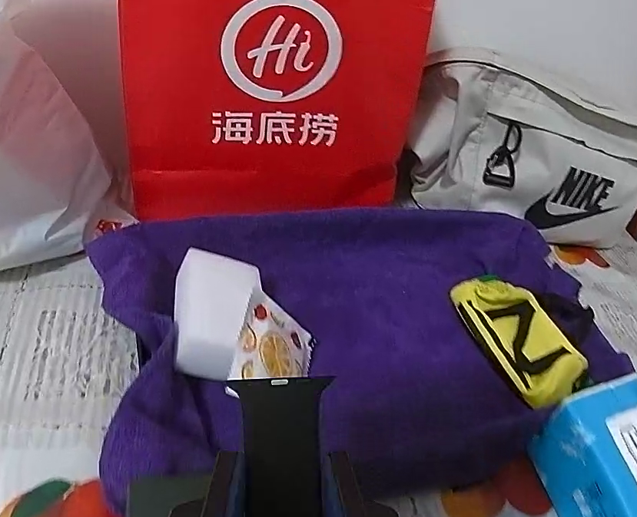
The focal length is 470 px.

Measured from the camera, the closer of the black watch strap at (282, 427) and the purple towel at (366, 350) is the black watch strap.
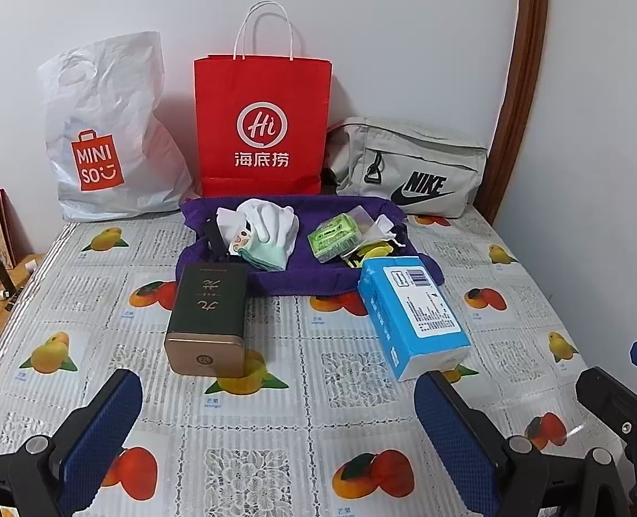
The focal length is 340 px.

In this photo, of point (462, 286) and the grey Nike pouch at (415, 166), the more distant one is the grey Nike pouch at (415, 166).
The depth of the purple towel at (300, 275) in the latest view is 437 mm.
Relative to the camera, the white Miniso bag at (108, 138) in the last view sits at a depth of 416 mm.
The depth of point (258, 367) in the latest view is 356 mm.
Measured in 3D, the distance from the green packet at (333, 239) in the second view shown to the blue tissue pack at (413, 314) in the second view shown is 172 mm.
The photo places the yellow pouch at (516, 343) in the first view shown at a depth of 304 mm.
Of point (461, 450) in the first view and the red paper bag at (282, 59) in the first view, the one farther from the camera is the red paper bag at (282, 59) in the first view.
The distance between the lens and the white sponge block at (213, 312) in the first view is 255 mm.
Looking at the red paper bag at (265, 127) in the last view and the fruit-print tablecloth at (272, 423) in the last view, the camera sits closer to the fruit-print tablecloth.
